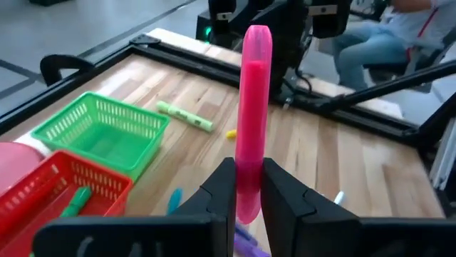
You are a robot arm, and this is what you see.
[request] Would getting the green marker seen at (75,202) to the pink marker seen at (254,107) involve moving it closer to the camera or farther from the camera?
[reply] Closer
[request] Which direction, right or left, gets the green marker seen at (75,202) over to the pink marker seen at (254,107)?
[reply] Right
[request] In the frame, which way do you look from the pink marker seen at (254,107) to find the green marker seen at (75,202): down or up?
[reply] Down
